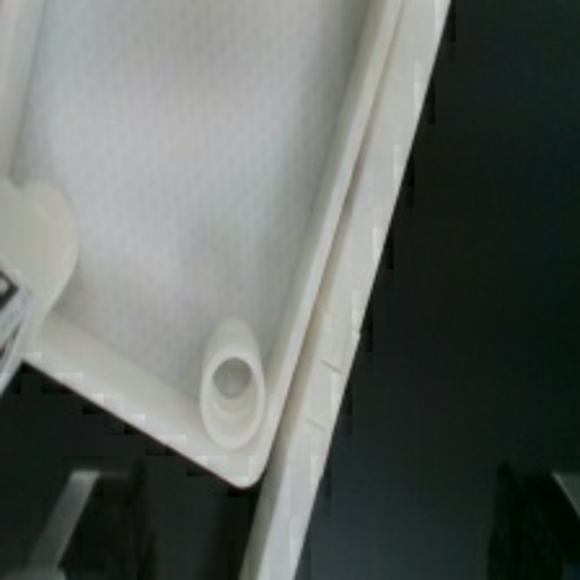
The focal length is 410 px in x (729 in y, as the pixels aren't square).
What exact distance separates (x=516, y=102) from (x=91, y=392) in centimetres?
24.9

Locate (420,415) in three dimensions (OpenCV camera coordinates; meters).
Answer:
(0.082, 0.048, 0.266)

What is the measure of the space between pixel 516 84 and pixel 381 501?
0.17 meters

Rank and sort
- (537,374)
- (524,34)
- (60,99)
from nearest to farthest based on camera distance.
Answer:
(60,99) < (524,34) < (537,374)

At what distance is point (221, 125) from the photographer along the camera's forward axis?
21.2 cm

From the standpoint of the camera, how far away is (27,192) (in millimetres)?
192

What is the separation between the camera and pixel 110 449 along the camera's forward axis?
0.23 metres

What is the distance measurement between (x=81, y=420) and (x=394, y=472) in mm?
190

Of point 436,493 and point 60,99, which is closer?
point 60,99

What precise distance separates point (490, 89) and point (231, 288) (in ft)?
0.53

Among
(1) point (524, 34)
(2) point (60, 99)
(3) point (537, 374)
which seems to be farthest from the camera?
(3) point (537, 374)

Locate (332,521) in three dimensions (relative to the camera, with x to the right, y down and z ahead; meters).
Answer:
(0.025, 0.087, 0.267)

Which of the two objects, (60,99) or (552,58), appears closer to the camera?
(60,99)

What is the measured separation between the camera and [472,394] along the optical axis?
271 millimetres

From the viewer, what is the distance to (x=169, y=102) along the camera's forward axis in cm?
20.5

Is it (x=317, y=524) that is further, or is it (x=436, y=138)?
(x=317, y=524)

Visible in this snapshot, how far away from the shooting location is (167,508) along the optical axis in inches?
9.54

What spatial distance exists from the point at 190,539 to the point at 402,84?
0.19 metres

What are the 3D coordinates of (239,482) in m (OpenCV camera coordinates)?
(-0.029, 0.059, 0.216)

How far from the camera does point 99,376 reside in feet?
0.65

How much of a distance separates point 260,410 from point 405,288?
0.325 ft

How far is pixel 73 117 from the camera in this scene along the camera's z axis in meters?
0.20

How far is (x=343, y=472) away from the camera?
10.31 inches
